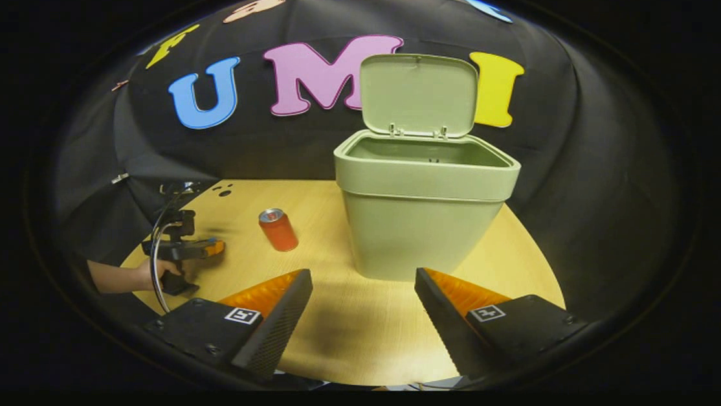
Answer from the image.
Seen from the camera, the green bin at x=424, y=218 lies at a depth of 21.7 centimeters.
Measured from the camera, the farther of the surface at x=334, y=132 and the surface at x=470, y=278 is the surface at x=334, y=132.
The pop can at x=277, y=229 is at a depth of 38.0 centimeters.
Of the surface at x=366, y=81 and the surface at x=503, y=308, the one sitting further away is the surface at x=366, y=81.
